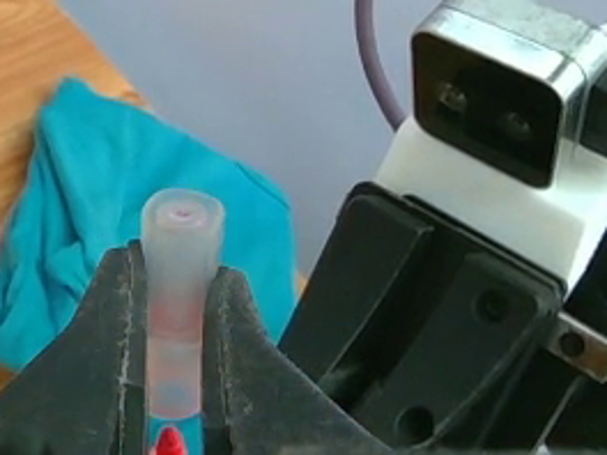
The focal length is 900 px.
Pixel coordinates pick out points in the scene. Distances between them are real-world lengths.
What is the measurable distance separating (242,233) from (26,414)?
23.47 inches

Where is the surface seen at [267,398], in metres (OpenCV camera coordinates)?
(-0.004, 0.017, 0.090)

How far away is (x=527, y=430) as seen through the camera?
241 mm

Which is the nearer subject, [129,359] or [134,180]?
[129,359]

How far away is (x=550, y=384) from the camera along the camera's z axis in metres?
0.237

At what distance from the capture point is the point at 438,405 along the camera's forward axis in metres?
0.214

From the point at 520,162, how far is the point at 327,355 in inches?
2.68

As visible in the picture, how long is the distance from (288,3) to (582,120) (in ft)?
1.823

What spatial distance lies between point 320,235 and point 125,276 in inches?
27.33

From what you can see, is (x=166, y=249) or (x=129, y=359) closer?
(x=129, y=359)

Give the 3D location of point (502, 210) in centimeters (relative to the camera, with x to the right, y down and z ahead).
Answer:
(5.0, -0.5, 24.0)

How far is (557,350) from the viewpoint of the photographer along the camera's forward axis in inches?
9.03

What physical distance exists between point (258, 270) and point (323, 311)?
17.27 inches

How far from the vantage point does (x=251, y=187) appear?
2.343ft

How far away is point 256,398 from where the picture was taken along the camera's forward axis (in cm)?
9.0

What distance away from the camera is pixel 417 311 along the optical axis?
0.762ft

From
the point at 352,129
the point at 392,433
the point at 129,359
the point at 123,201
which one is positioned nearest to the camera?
the point at 129,359

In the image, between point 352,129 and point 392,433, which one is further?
point 352,129

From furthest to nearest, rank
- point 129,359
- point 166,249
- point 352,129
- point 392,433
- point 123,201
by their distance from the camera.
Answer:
point 352,129 → point 123,201 → point 392,433 → point 166,249 → point 129,359

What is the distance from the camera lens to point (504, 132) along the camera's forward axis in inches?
8.99

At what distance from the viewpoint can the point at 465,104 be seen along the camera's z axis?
0.230 m

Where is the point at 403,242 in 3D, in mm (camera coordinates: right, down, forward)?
(24, 3, 227)

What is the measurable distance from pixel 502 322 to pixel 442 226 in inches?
1.19
